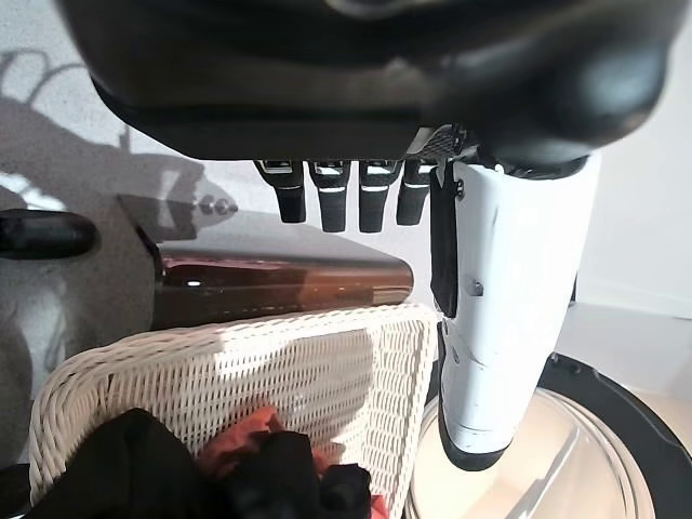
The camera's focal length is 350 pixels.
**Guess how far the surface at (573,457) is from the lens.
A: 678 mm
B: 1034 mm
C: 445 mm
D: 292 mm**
C

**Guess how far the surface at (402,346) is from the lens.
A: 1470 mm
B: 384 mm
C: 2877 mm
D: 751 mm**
B

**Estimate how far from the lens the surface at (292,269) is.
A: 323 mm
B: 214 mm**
A

